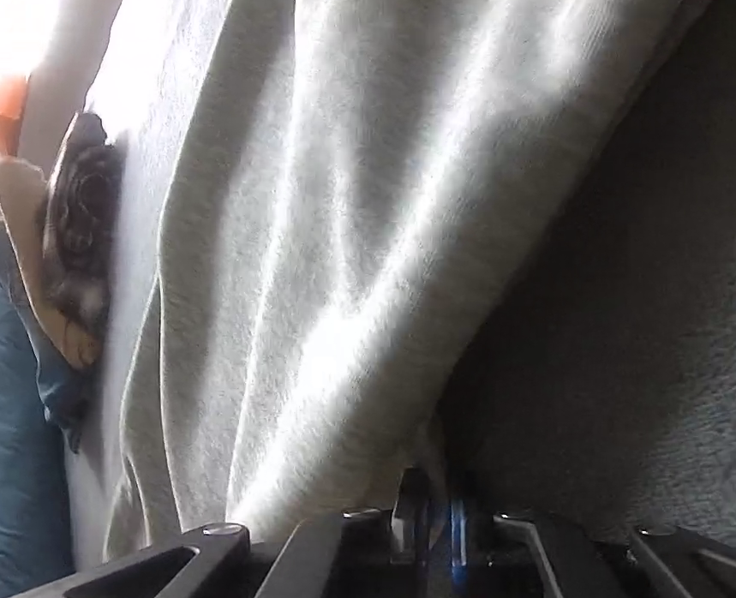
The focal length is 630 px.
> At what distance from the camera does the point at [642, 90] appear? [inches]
4.0 in
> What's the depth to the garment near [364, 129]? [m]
0.161 m
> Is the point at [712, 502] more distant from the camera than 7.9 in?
no
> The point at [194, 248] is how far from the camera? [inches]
11.0 in
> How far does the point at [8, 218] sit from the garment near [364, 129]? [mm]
560 mm
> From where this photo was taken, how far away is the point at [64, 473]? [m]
0.866 m
